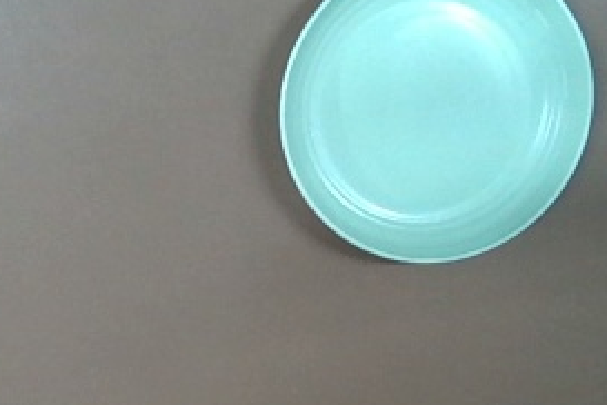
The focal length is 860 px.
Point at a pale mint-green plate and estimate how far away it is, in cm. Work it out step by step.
Location: (439, 83)
Opposite edges: (281, 103), (592, 103)
Size in pixels = 592 − 281 = 311 px
Actual size ≈ 19.9 cm
Distance = focal length × actual size / size in pixels = 860 × 19.9 / 311 = 55.0 cm
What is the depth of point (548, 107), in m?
0.56
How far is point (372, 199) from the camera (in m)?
0.58
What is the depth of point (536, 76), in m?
0.56
